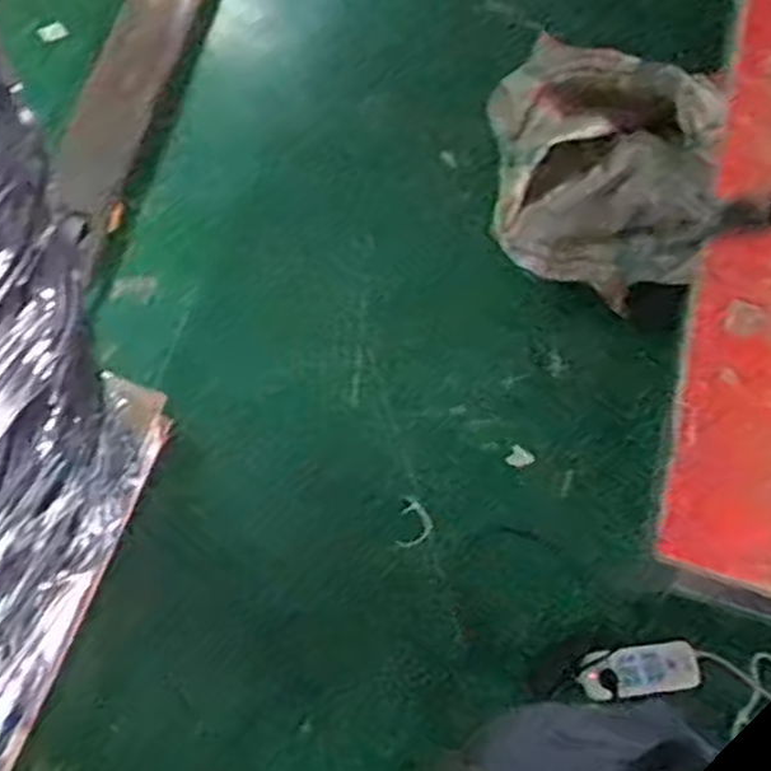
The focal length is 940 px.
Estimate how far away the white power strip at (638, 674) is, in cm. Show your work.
Endpoints: (575, 680), (699, 663)
Real size ≈ 22.9 cm
Size in pixels = √((699 − 575)² + (680 − 663)²) = 125 px
Distance = focal length × real size / size in pixels = 940 × 22.9 / 125 = 172.2 cm
